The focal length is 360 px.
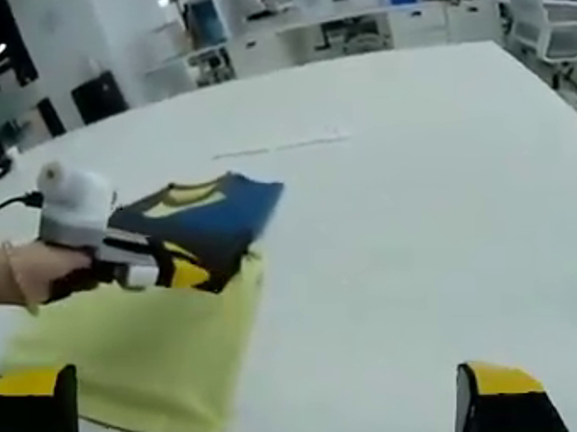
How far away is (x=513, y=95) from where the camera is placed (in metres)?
0.60

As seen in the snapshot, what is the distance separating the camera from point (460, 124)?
55.8cm

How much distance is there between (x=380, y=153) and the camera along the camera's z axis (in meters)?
0.55

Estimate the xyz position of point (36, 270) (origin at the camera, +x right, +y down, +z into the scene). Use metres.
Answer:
(-0.223, 0.050, 0.262)

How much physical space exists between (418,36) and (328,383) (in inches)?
93.01

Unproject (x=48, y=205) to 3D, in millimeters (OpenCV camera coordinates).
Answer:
(-211, -9, 267)

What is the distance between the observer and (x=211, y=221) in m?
0.52

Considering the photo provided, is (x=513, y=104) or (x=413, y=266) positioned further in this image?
(x=513, y=104)

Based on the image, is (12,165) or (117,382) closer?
(117,382)

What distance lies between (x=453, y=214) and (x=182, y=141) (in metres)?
0.67

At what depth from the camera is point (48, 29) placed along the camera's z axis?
241.2cm

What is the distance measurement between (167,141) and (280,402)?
0.77 m

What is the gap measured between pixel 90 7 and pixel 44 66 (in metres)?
0.88

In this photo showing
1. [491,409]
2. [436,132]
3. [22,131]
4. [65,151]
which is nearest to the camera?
[491,409]

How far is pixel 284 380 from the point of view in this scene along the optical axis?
11.44 inches

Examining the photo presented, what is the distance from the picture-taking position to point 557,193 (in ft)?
1.18

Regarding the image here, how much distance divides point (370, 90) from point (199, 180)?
445 mm

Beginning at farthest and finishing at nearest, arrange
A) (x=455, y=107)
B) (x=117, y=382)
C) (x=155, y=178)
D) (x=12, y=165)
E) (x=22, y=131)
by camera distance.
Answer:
(x=22, y=131), (x=12, y=165), (x=155, y=178), (x=455, y=107), (x=117, y=382)

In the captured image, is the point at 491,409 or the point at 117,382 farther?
the point at 117,382

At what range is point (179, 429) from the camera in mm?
265

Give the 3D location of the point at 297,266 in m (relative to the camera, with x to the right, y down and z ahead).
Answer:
(0.011, 0.057, 0.402)

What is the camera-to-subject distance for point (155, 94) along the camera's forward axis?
3032mm

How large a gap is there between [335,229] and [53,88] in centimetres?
357.5
